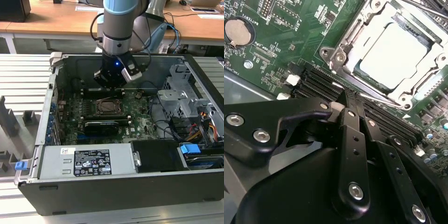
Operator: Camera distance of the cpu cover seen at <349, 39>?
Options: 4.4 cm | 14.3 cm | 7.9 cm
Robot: 14.3 cm
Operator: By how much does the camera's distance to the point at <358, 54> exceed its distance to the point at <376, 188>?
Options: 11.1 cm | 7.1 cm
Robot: 7.1 cm
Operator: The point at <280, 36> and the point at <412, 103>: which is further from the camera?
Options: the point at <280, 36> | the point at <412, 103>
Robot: the point at <412, 103>
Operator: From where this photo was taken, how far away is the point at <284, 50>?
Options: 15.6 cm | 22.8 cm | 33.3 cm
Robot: 15.6 cm
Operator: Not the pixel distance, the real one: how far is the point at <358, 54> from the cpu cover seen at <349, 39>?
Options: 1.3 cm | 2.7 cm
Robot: 1.3 cm
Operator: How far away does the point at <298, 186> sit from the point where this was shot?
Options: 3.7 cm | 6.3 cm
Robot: 6.3 cm
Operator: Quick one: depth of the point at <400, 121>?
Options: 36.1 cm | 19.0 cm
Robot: 19.0 cm
